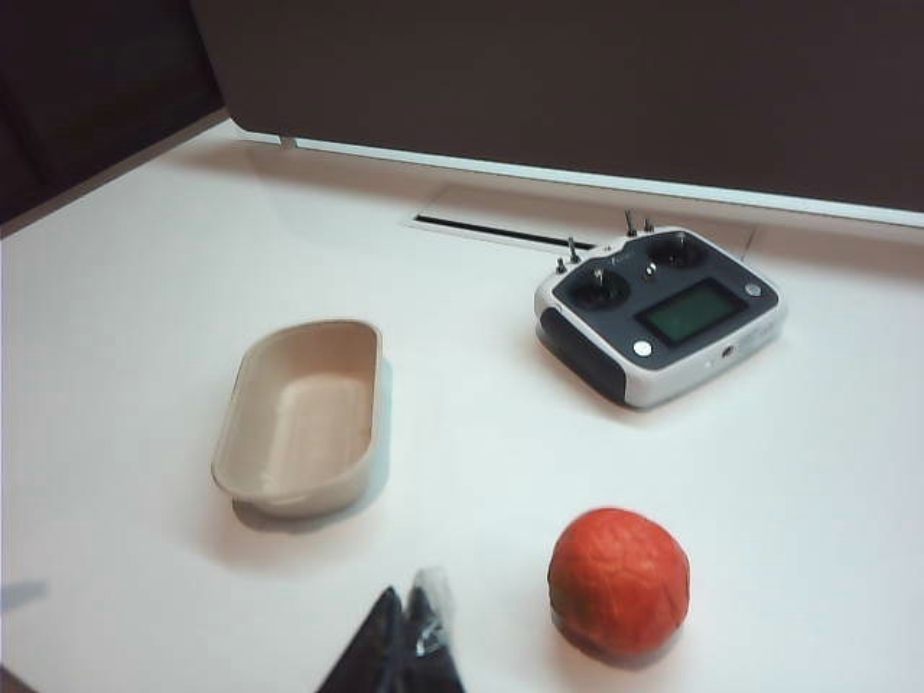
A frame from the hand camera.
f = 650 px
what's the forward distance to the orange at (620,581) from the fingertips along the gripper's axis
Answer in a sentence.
The along-axis distance from the fingertips to the orange at (620,581) works out to 15.9 centimetres.
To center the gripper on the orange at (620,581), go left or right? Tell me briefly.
Measured against the claw, the orange at (620,581) lies right.
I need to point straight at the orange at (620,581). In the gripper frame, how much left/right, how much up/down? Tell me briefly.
You'd move 8.1 centimetres to the right and 19.2 centimetres down.
